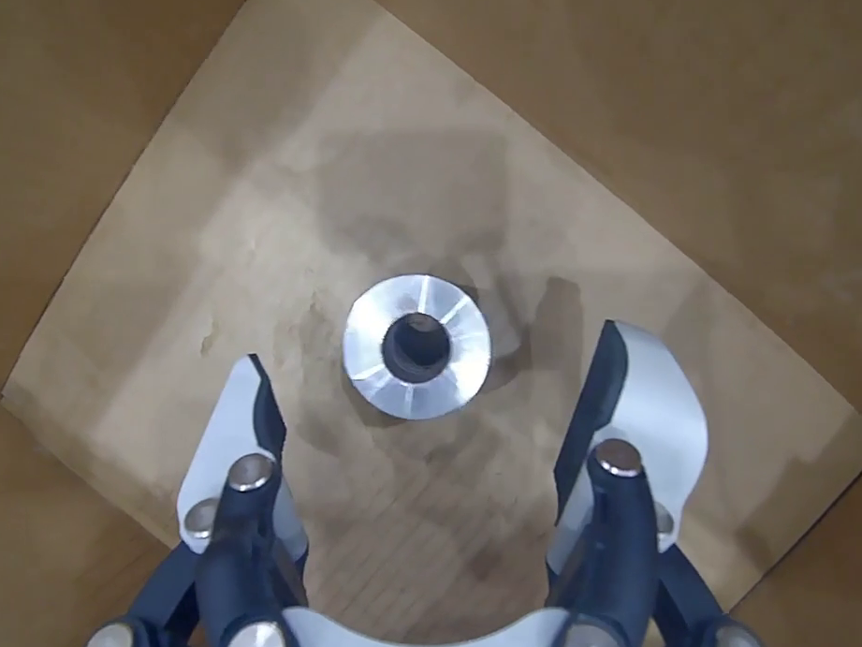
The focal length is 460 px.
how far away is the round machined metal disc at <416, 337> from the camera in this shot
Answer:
I'd estimate 0.125 meters.
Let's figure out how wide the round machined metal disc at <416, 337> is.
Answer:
About 0.039 meters.
